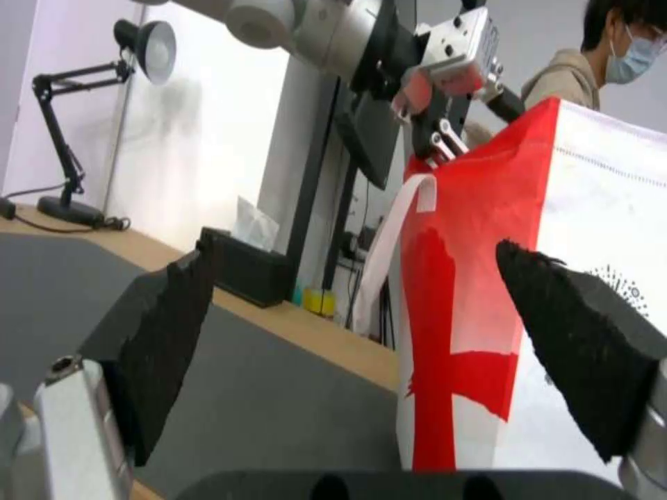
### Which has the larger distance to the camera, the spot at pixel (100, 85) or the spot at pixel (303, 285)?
spot at pixel (303, 285)

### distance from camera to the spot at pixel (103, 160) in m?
1.105

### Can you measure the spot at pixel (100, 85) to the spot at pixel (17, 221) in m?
0.340

